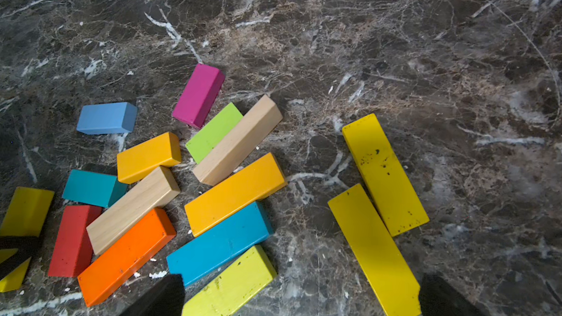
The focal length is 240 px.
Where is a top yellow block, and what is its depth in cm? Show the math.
Position in the image: (403, 213)
Opposite edges: (365, 184), (402, 166)
Apparent size = √((402 - 365)² + (184 - 166)²) = 41 px
True size ≈ 3.1 cm
Depth = focal length × true size / apparent size = 240 × 3.1 / 41 = 18.1 cm
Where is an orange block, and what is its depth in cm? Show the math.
Position in the image: (149, 235)
Opposite edges: (113, 244), (136, 270)
Apparent size = √((136 - 113)² + (270 - 244)²) = 35 px
True size ≈ 3.2 cm
Depth = focal length × true size / apparent size = 240 × 3.2 / 35 = 21.9 cm
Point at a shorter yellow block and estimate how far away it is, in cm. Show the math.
Position in the image: (250, 273)
Opposite edges: (207, 285), (232, 314)
Apparent size = √((232 - 207)² + (314 - 285)²) = 38 px
True size ≈ 2.9 cm
Depth = focal length × true size / apparent size = 240 × 2.9 / 38 = 18.3 cm
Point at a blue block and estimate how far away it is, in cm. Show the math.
Position in the image: (245, 229)
Opposite edges: (210, 229), (229, 260)
Apparent size = √((229 - 210)² + (260 - 229)²) = 36 px
True size ≈ 3.0 cm
Depth = focal length × true size / apparent size = 240 × 3.0 / 36 = 20.0 cm
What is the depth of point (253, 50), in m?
0.26
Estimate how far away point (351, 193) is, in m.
0.19
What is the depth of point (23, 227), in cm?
24.1
